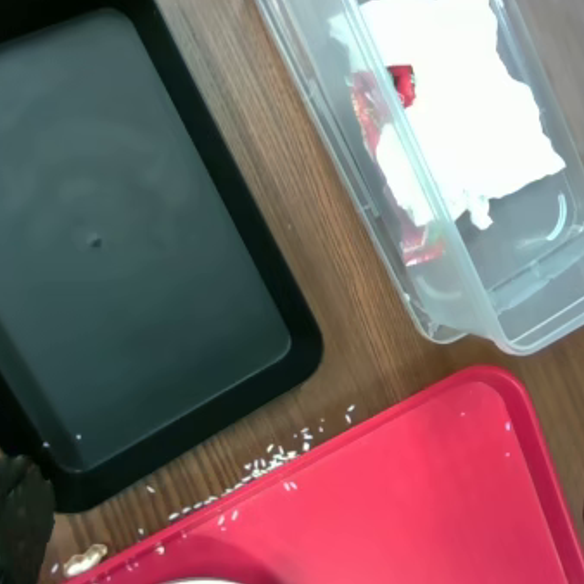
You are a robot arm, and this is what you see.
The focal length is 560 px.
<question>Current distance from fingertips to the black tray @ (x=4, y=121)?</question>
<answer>32.5 centimeters, roughly.</answer>
